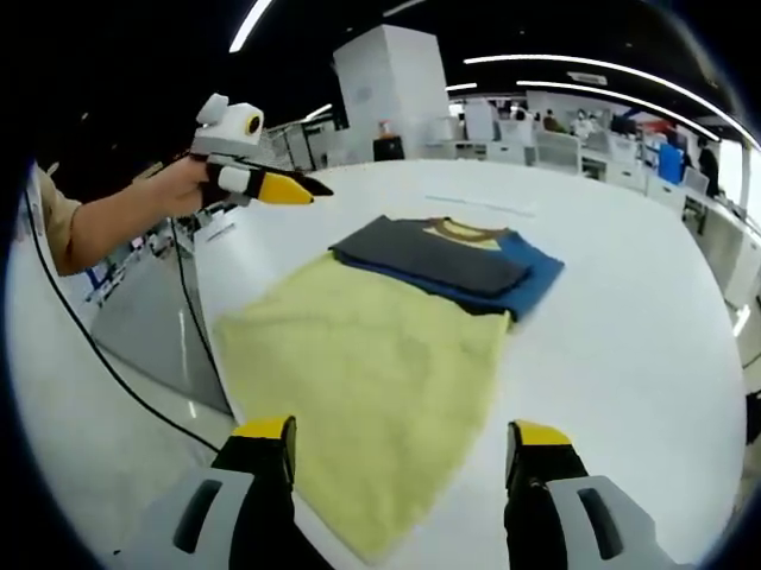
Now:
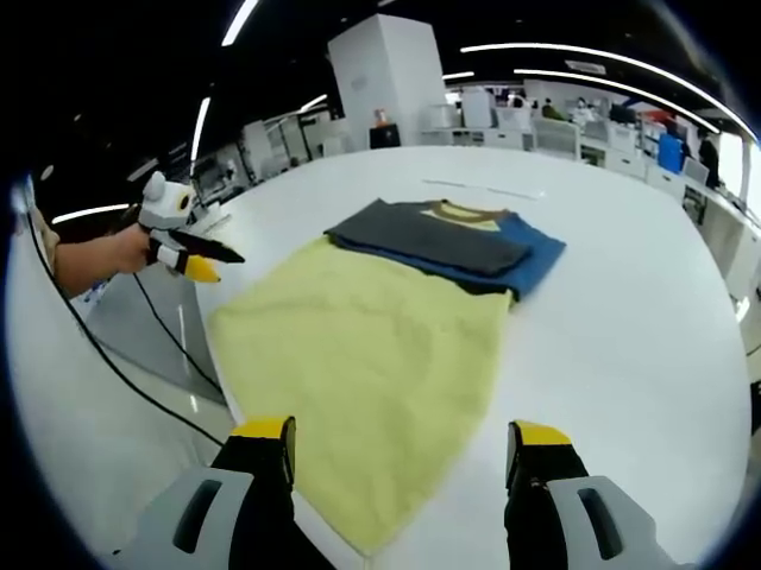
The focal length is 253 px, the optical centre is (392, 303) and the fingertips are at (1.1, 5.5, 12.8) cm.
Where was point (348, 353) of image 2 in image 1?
[351, 368]
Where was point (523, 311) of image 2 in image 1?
[521, 331]
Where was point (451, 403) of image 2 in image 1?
[450, 418]
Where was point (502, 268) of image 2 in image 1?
[501, 289]
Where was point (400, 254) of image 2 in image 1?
[402, 273]
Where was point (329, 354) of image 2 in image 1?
[332, 368]
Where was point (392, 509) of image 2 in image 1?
[392, 516]
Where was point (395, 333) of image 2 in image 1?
[396, 350]
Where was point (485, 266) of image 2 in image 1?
[486, 287]
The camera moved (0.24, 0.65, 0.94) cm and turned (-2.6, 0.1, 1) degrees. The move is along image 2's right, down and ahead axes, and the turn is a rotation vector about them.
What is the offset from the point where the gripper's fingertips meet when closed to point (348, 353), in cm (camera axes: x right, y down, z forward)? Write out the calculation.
Match in image 1: (351, 368)
Lens distortion: small
Without the rotation = (351, 368) rotated by (2.6, -0.1, -1) degrees = (352, 357)
Disparity in x = 352 - 348 = 4 px, too small to triangulate
Depth by eye: about 21.3 cm
Right of the camera = (x - centre x) * depth / focal length = (348 - 392) * 21.3 / 253 = -3.7 cm
Down from the camera = (y - centre y) * depth / focal length = (353 - 303) * 21.3 / 253 = 4.2 cm
Offset = (right, down, depth) - fingertips = (-3.7, 4.2, 21.3) - (1.1, 5.5, 12.8) = (-4.8, -1.3, 8.5) cm
Between the fingers? no
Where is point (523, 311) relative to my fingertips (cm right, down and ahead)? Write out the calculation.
Match in image 1: (521, 331)
Lens distortion: small
Without the rotation = (521, 331) rotated by (2.6, -0.1, -1) degrees = (520, 317)
Disparity in y = 317 - 311 = 6 px, too small to triangulate
Depth by eye: about 20.8 cm
Right of the camera: about 11.9 cm
Down from the camera: about 0.7 cm
Offset = (right, down, depth) - fingertips = (11.9, 0.7, 20.8) - (1.1, 5.5, 12.8) = (10.8, -4.8, 8.0) cm
Between the fingers? no
